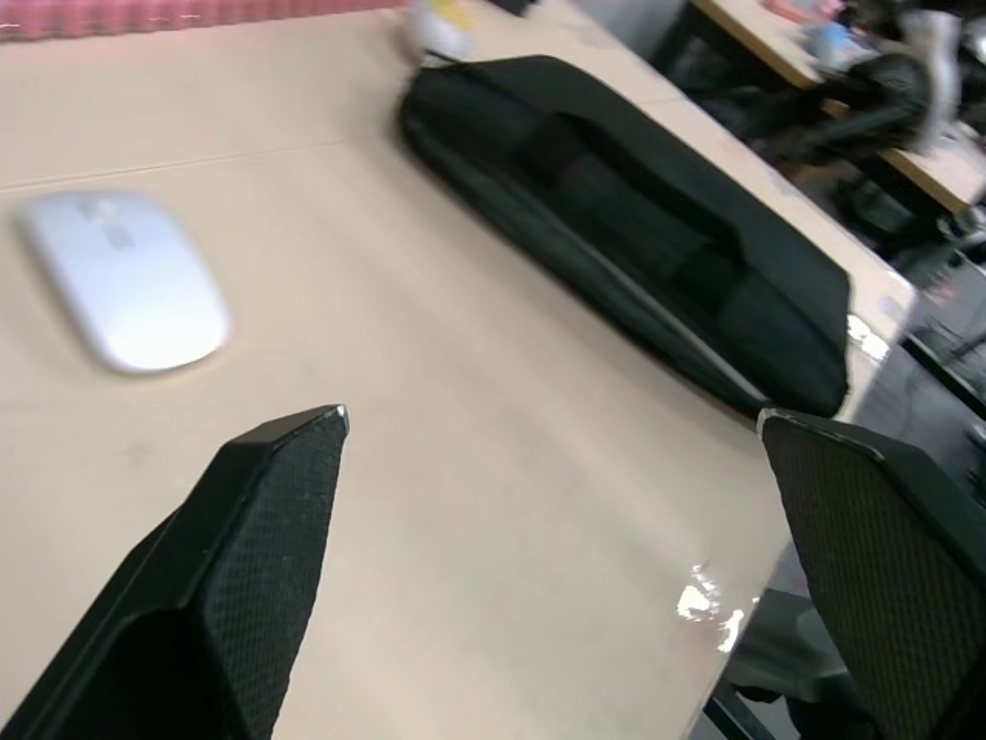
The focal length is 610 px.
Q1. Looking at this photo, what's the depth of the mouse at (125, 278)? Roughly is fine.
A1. 27 cm

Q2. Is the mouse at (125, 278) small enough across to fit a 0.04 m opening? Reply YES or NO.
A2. NO

